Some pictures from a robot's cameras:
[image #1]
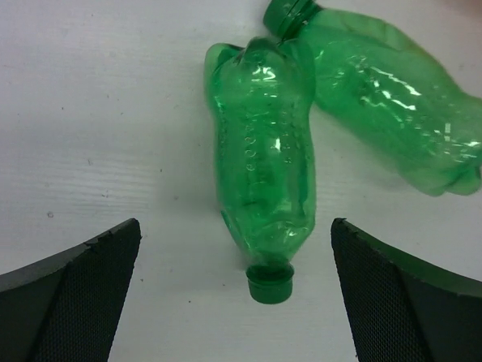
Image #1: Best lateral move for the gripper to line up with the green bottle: right.
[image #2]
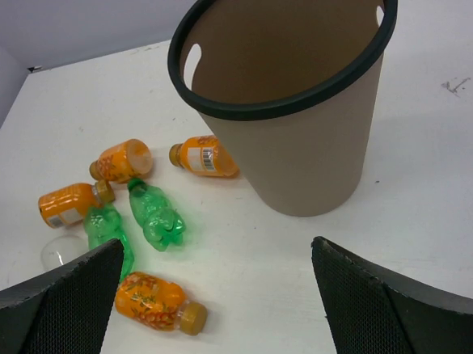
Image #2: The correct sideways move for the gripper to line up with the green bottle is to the left.
